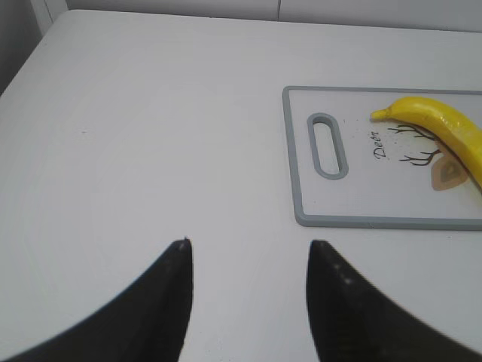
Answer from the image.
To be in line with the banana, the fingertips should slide nine inches right.
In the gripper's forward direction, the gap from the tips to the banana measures fourteen inches.
